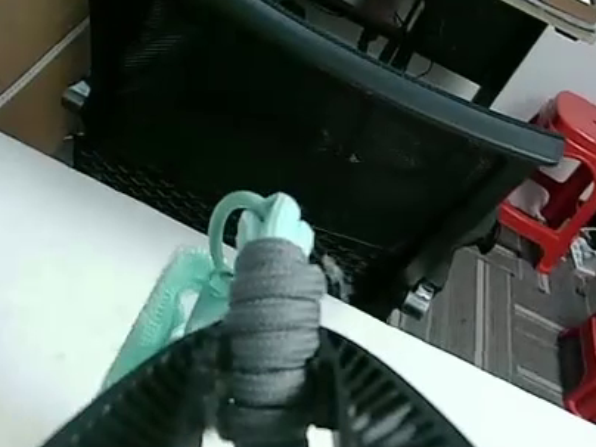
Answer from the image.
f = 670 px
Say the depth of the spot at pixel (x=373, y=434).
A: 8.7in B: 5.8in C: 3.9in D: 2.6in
C
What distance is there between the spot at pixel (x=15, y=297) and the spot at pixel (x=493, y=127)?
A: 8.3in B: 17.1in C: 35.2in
B
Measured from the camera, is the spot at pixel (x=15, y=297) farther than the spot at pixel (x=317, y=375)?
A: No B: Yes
B
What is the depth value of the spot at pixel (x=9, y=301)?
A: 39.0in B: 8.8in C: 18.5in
C
